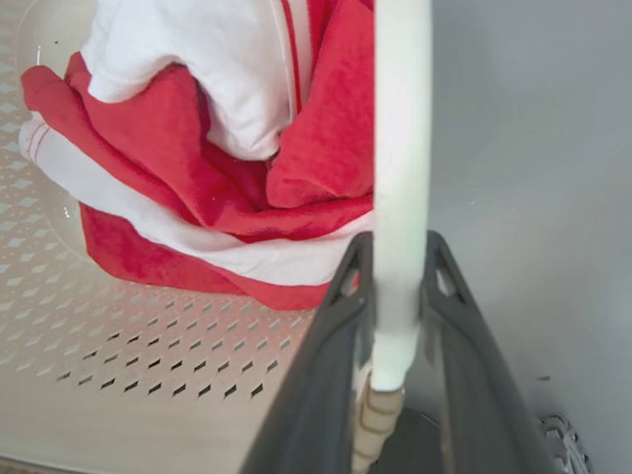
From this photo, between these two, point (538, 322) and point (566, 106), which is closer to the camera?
point (566, 106)

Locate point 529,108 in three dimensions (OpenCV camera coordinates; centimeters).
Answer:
(20.2, -12.3, 36.4)

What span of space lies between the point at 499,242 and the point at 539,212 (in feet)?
0.18

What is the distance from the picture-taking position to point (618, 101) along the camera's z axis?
330 millimetres

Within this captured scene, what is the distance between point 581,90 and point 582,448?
465mm

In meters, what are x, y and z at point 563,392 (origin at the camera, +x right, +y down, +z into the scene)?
(0.313, 0.200, 0.490)

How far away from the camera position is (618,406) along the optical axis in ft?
1.54

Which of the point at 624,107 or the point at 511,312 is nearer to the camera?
the point at 624,107

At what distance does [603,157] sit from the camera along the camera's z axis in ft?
1.17

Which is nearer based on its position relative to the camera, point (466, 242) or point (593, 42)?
point (593, 42)

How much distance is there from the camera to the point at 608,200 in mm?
376

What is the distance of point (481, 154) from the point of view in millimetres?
403

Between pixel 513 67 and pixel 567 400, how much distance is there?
1.375 feet

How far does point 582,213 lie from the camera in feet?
1.29

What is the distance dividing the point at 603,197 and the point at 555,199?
4.7 centimetres

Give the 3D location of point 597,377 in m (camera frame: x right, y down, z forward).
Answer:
(0.344, 0.176, 0.465)

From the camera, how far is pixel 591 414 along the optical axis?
1.599ft

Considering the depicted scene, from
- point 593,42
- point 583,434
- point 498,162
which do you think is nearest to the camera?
point 593,42

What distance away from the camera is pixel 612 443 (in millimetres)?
493

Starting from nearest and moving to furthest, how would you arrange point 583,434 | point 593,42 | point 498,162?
point 593,42 < point 498,162 < point 583,434

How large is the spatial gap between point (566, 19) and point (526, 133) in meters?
0.10

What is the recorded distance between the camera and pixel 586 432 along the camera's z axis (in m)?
0.50

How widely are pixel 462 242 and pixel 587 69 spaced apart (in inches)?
8.46
